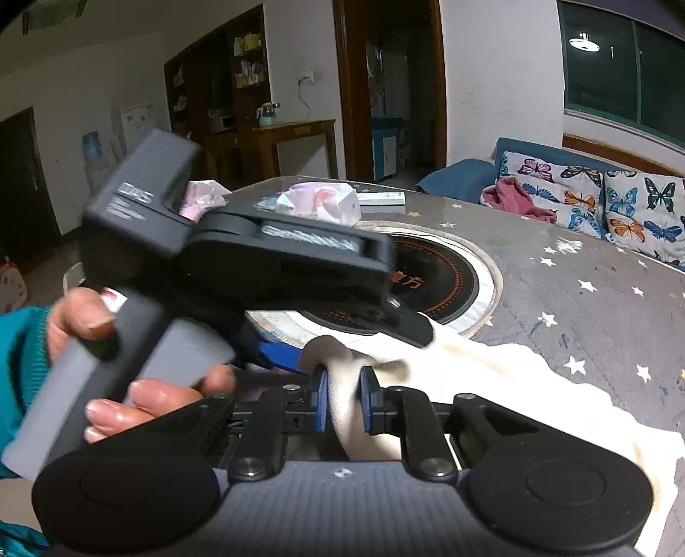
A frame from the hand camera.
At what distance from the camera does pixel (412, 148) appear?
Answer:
3.62 meters
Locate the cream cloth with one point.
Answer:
(492, 377)
